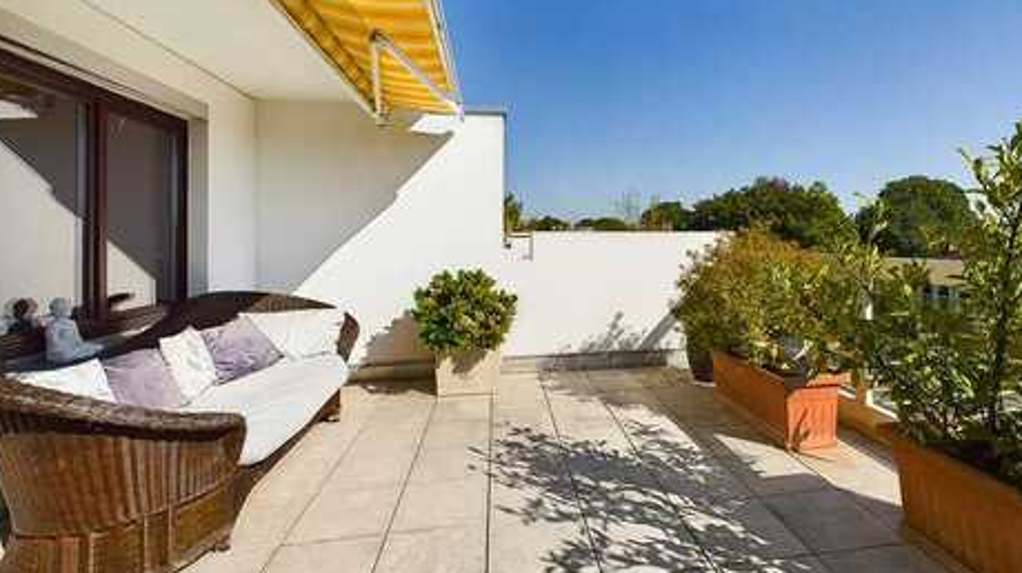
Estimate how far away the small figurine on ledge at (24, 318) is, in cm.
351.8
